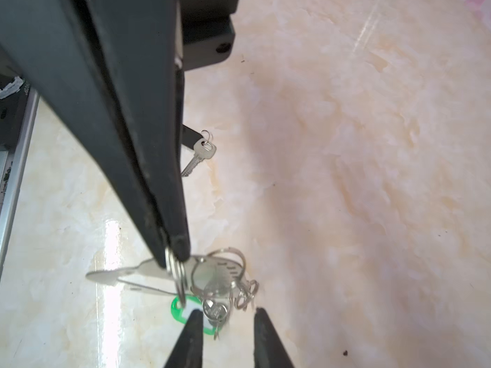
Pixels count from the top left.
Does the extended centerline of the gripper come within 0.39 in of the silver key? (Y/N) N.
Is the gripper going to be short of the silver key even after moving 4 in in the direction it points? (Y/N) Y.
